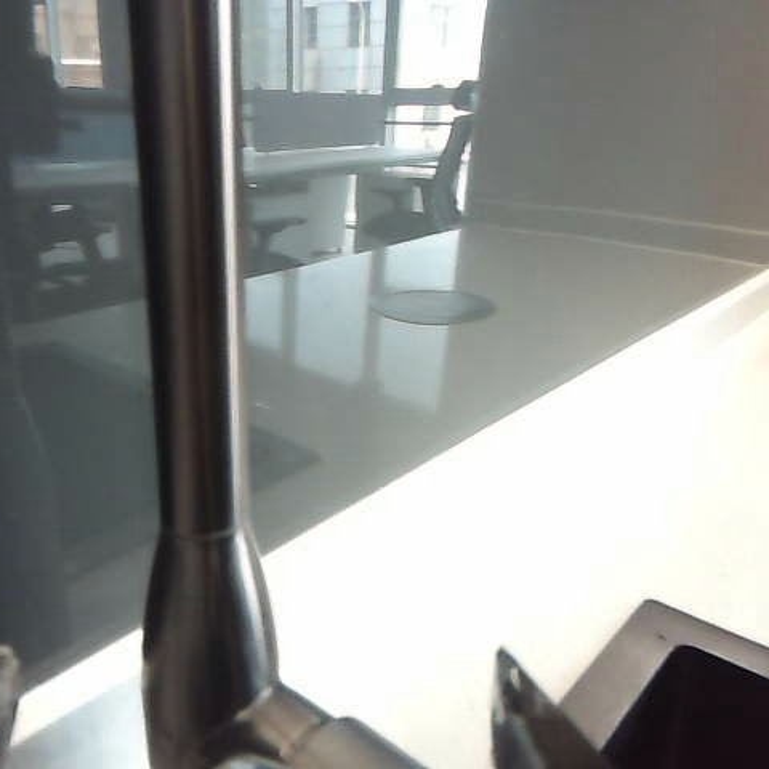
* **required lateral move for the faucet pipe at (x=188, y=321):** Left
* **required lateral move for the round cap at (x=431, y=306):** Right
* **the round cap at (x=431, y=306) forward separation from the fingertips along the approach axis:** 311 millimeters
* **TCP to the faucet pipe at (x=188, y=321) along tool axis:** 94 millimeters
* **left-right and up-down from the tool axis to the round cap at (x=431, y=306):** Right 68 millimeters, down 78 millimeters
